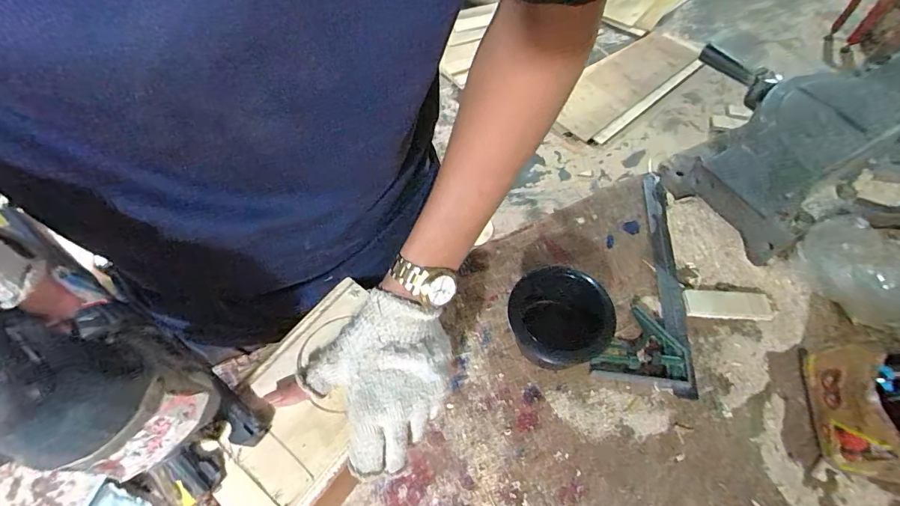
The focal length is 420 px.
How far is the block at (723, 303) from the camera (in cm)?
47.2
